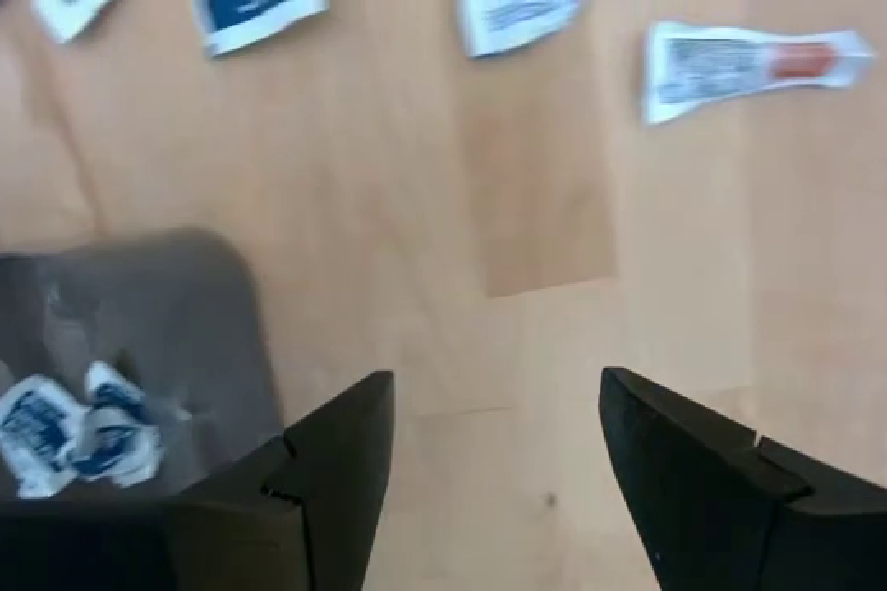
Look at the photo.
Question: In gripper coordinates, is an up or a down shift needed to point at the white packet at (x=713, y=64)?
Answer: up

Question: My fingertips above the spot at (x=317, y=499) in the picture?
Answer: yes

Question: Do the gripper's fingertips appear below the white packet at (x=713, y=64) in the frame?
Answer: yes

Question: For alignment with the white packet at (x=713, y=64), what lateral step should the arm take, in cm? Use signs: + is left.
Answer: -7.5

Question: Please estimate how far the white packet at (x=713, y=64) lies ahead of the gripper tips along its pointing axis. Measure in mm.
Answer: 87

